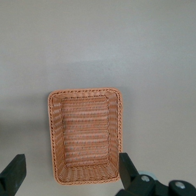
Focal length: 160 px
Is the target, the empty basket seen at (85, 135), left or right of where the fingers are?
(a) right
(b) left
a
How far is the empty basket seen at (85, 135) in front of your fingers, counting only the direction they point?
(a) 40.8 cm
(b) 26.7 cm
a
